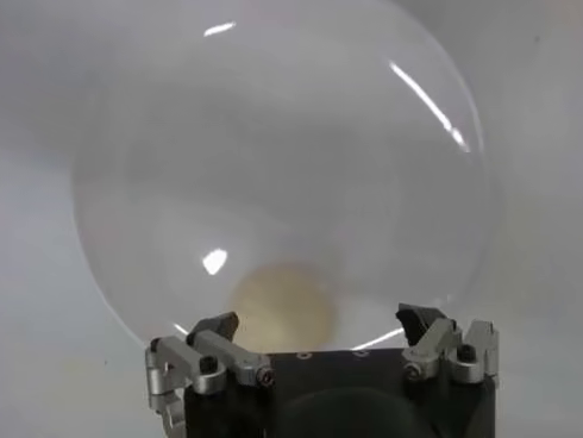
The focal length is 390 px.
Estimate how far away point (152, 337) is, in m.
0.302
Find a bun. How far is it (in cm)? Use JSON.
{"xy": [283, 307], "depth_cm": 30.7}
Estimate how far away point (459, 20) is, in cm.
32.6
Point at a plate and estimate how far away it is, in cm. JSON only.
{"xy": [283, 143], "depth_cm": 30.9}
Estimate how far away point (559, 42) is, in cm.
33.5
